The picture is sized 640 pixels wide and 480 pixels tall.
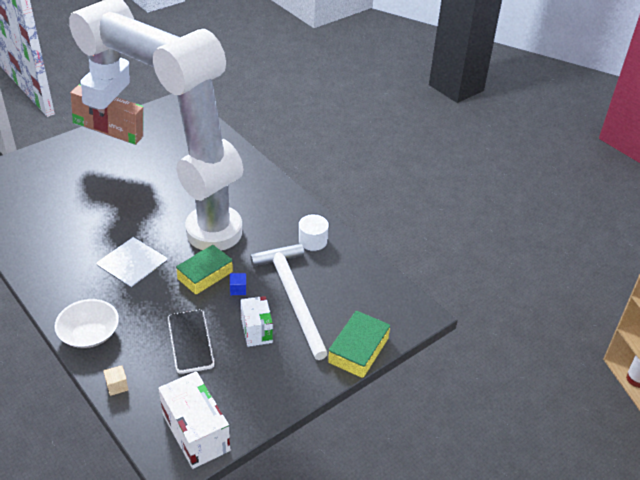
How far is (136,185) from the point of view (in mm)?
1894

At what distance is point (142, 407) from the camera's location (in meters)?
1.447

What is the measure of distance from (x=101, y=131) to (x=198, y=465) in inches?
33.92

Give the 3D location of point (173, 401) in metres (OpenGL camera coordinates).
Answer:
(-0.244, -0.269, -1.365)

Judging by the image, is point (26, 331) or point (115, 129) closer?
point (115, 129)

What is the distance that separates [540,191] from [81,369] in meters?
2.326

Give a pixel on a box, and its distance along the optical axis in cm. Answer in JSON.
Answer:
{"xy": [195, 419], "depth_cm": 134.1}

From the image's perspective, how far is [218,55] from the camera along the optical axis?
1512 millimetres

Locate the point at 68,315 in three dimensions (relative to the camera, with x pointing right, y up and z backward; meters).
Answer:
(-0.481, -0.144, -1.568)

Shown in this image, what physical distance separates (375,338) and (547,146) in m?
2.315

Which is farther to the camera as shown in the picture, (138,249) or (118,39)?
(138,249)

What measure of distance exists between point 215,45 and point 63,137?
681mm

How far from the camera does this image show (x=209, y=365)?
1510 millimetres

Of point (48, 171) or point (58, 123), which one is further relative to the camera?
point (58, 123)

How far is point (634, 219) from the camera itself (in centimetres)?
324.7

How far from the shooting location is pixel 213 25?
426.1 cm

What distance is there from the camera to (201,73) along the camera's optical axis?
149.7 centimetres

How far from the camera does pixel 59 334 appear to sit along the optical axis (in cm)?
152.2

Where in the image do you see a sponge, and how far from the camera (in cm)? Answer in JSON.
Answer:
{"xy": [204, 269], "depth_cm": 165.2}
